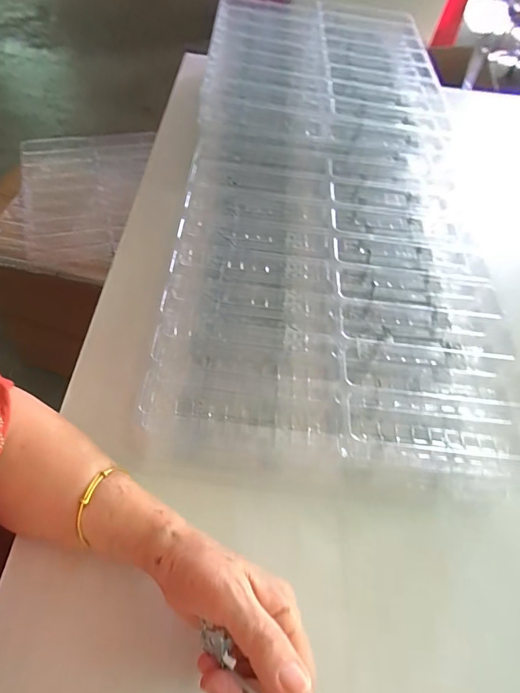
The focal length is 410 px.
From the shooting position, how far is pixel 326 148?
1.951 feet

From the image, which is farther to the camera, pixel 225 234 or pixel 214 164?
pixel 214 164

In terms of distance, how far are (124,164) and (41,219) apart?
275 millimetres

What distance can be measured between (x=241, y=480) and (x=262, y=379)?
9.6 cm

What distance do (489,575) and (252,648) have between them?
26.6 cm

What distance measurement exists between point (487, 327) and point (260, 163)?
33.9cm

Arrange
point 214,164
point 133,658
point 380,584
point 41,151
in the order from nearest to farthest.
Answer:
point 133,658 → point 380,584 → point 214,164 → point 41,151

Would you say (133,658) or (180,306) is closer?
(133,658)

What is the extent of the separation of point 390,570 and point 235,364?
0.23m

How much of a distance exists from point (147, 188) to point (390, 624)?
64.2 cm

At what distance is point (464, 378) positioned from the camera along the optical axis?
41.6 centimetres

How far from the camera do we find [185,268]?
0.46m

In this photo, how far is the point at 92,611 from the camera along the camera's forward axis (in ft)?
0.93

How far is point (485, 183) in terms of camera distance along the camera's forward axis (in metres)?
1.03

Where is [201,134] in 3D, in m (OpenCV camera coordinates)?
(-0.082, -0.274, 0.594)

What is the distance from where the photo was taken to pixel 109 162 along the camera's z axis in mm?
1089

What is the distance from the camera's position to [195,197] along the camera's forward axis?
0.53 metres

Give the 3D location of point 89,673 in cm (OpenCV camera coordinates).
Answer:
(-12.5, 23.9, 25.9)

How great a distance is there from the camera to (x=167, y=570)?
0.26 m

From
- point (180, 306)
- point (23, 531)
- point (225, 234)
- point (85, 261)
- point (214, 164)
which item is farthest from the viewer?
point (85, 261)

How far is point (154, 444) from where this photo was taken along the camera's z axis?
1.202 ft

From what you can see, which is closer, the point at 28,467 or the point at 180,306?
the point at 28,467

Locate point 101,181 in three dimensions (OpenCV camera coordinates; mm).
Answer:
(-373, -375, 1000)
